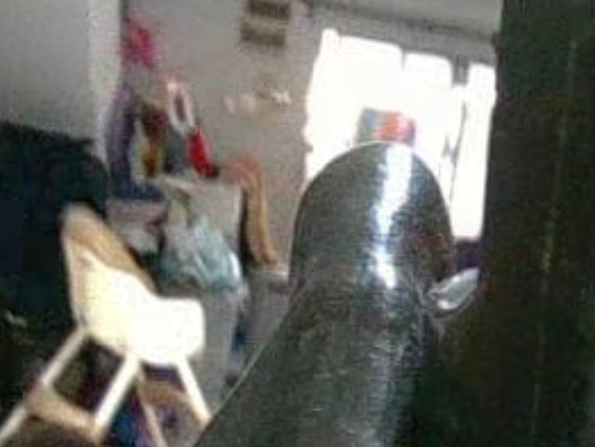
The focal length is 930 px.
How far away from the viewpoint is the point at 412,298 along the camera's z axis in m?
0.07

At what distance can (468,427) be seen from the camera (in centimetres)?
6.1

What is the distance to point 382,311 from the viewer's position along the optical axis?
0.07m

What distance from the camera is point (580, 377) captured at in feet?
0.19
